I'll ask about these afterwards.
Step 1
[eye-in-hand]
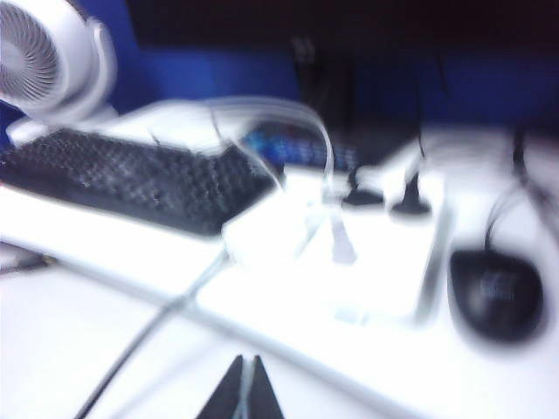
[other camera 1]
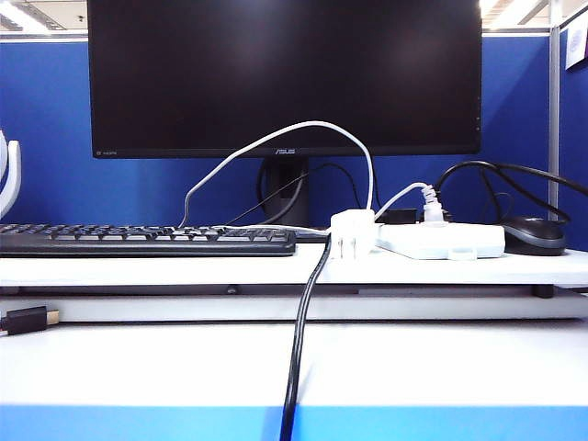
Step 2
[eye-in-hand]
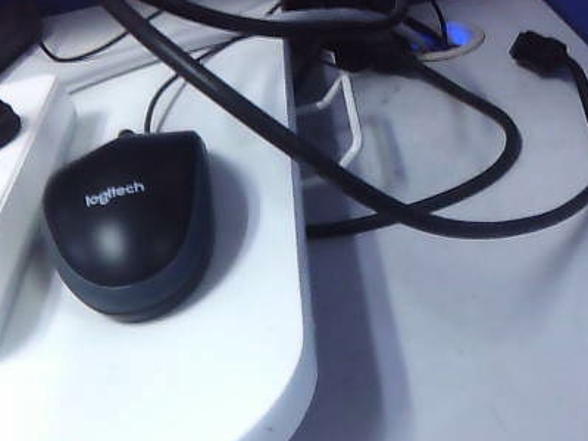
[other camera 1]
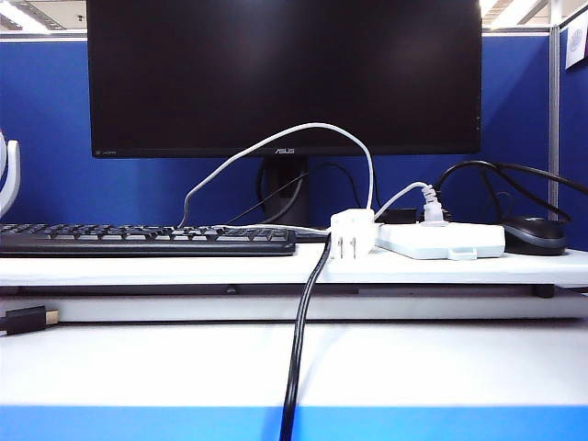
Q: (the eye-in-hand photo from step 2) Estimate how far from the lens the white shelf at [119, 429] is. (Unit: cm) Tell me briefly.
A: I'd estimate 18.7 centimetres.
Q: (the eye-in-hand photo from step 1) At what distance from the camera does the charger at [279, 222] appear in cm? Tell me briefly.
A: Somewhere near 34.5 centimetres.
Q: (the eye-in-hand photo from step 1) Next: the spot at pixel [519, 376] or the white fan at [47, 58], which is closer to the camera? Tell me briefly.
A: That's the spot at pixel [519, 376].
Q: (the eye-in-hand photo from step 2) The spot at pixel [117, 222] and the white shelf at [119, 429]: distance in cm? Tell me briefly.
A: 6.7 centimetres
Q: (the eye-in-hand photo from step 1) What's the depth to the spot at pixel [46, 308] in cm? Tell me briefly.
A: I'd estimate 41.2 centimetres.
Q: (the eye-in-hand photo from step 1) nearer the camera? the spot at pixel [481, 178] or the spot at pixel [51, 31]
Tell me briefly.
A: The spot at pixel [481, 178] is nearer the lens.
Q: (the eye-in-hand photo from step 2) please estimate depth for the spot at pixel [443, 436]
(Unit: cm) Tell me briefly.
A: Roughly 23.3 centimetres from the viewpoint.
